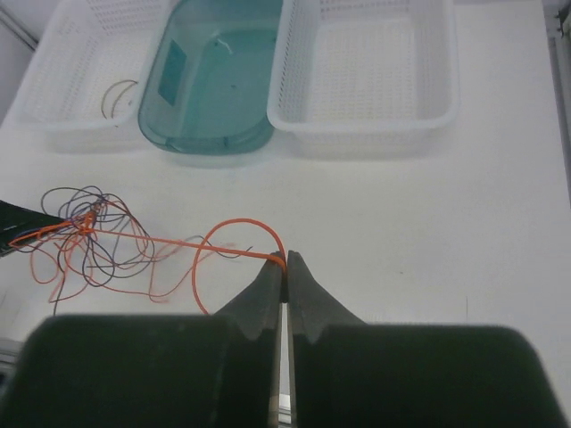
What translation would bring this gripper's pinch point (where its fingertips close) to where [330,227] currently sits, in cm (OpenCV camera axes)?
(6.7, 0.7, 40.2)

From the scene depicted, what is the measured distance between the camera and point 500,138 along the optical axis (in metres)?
0.564

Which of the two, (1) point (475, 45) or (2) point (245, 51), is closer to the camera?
(1) point (475, 45)

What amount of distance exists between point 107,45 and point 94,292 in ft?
1.906

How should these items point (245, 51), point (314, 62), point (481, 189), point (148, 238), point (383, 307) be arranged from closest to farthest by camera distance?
point (383, 307)
point (481, 189)
point (148, 238)
point (314, 62)
point (245, 51)

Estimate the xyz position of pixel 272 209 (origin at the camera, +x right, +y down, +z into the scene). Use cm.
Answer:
(-2.7, -0.5, 58.3)

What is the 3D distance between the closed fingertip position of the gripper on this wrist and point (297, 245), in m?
0.402

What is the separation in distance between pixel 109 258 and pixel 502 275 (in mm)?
621

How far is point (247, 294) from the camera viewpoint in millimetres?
95

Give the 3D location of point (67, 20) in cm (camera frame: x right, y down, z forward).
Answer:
(-47.3, -40.7, 74.5)

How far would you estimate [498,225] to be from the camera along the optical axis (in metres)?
0.513

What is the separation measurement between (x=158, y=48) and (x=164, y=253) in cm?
37.5

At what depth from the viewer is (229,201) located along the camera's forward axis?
603mm

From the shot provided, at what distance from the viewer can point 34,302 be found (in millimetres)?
595

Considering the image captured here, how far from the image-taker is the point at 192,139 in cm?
56.5

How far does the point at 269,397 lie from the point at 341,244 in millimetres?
478

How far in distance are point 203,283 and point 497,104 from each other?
568 millimetres

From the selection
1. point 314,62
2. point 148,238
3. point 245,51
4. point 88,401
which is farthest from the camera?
point 245,51

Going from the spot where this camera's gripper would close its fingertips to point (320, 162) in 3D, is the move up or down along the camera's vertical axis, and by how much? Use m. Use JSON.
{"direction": "up", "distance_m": 0.101}

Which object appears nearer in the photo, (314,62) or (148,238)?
(148,238)

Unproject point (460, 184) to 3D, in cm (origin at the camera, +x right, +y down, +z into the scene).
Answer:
(26.8, -4.3, 54.5)

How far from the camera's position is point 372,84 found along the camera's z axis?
63.1 cm

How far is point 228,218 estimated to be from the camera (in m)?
0.591

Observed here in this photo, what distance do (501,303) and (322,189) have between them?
304 mm

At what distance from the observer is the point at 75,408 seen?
0.030 meters

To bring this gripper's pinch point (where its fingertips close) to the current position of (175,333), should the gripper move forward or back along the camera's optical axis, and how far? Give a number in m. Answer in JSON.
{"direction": "back", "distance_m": 0.116}
